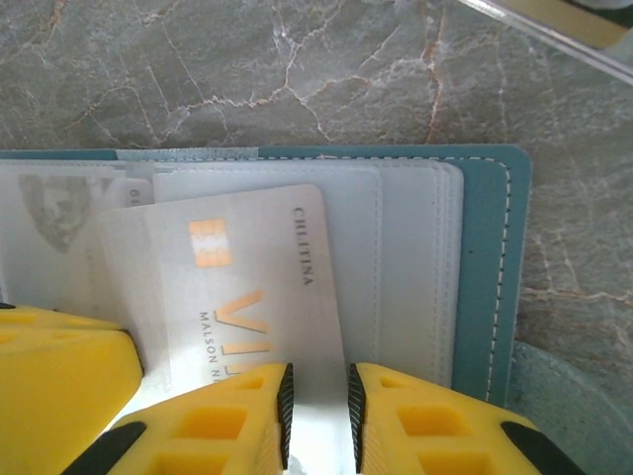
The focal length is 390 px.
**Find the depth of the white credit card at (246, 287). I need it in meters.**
0.089 meters

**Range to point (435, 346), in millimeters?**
85 millimeters

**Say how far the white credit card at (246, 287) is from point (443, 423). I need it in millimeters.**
49 millimeters

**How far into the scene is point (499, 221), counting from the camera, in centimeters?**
7.7 centimeters

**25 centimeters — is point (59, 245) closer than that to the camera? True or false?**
true

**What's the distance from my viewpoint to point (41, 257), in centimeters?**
10.8 centimeters

